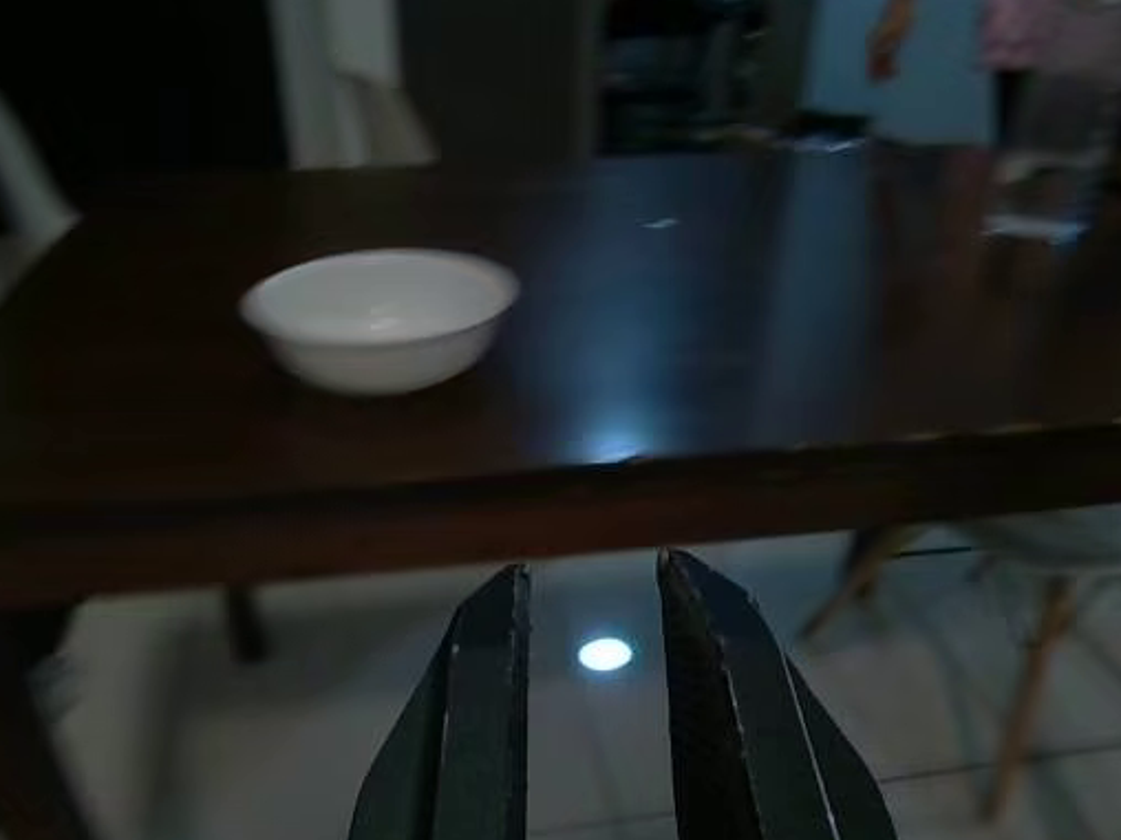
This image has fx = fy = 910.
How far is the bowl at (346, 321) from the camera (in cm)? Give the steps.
Physical span ≈ 14.1 cm
Opposite edges: (248, 321), (497, 321)
Span in the image = 497 - 248 = 249 px
Depth = focal length * physical span / span in the image = 910 * 14.1 / 249 = 51.5 cm
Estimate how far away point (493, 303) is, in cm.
53.7
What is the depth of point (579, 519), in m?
0.465
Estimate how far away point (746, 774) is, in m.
0.074
